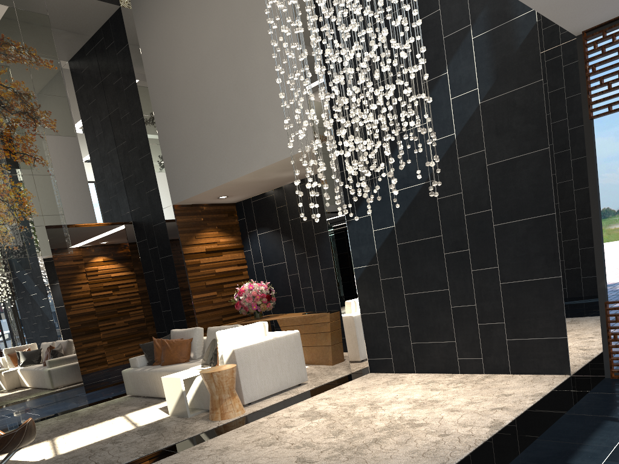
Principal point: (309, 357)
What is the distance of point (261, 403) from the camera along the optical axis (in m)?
5.79

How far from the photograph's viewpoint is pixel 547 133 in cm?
448

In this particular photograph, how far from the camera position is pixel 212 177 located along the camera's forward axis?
7.63 metres

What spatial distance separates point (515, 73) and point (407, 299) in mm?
2350

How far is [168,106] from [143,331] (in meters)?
6.04

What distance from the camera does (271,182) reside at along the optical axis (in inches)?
316

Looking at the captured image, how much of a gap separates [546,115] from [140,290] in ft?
24.6

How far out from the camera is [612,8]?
371 cm

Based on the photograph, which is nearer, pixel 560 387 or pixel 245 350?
pixel 560 387

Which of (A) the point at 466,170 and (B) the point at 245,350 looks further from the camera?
(B) the point at 245,350

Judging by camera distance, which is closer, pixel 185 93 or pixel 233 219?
pixel 185 93

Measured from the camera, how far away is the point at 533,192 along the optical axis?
15.3 feet

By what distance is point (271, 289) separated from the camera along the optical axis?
339 inches

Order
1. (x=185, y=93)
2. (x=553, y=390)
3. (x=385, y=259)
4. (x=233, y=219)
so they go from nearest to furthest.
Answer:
(x=553, y=390) → (x=385, y=259) → (x=185, y=93) → (x=233, y=219)

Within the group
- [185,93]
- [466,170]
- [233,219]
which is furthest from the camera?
[233,219]

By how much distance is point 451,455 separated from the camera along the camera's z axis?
11.1ft

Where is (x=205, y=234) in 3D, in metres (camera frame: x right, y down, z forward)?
(-1.77, -2.11, 8.91)

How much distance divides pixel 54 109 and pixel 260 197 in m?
3.27

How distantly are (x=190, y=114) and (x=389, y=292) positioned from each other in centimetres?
423

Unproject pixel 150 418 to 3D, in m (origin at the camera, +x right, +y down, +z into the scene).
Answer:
(-1.84, 0.71, 6.04)

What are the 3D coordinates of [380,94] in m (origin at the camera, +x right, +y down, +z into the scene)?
(0.66, -2.42, 4.81)

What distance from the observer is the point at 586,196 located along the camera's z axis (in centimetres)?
439

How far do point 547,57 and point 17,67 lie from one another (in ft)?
22.6
